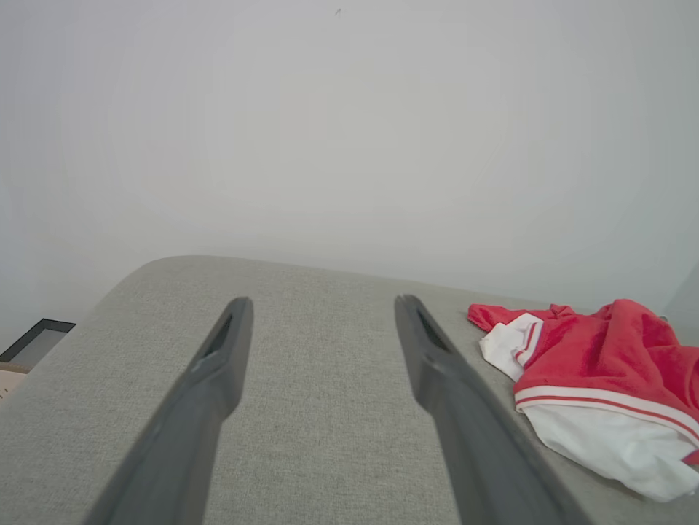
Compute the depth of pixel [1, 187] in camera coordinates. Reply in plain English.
Pixel [1, 187] has a depth from the camera of 60.9 centimetres.
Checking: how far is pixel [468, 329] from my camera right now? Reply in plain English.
Measured from the camera, pixel [468, 329] is 44.1 centimetres away.
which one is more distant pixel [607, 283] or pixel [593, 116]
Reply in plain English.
Between pixel [607, 283] and pixel [593, 116], the greater distance from the camera belongs to pixel [607, 283].
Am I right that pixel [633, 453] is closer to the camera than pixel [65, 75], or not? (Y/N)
Y
